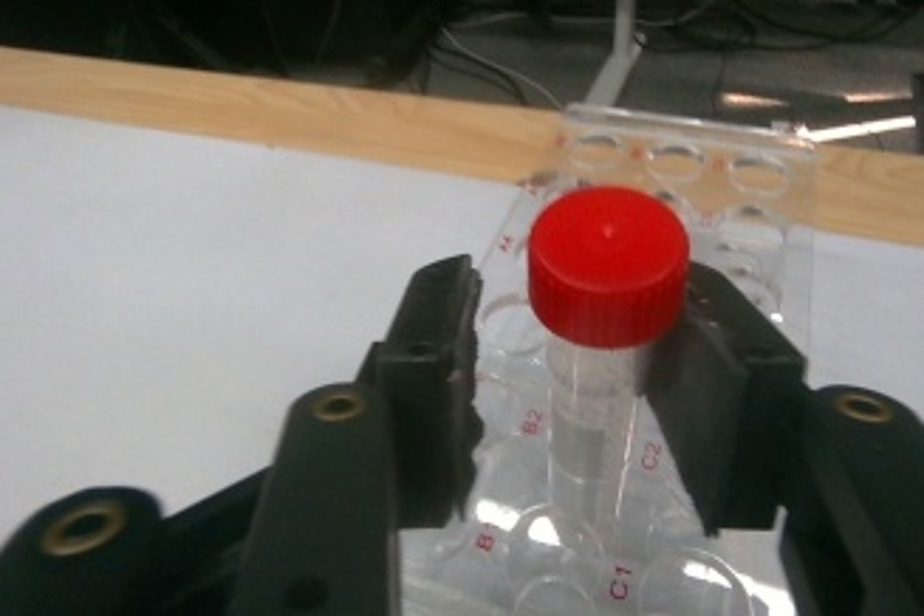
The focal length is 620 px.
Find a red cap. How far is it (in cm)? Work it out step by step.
Pixel: (608, 244)
Edge pixels: (608, 187), (608, 346)
Size in the image = 346 - 187 = 159 px
True size: about 1.8 cm
Depth = focal length * true size / size in the image = 620 * 1.8 / 159 = 7.0 cm
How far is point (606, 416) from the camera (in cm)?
8.0
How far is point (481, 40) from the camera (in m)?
1.780
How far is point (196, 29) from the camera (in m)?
1.432
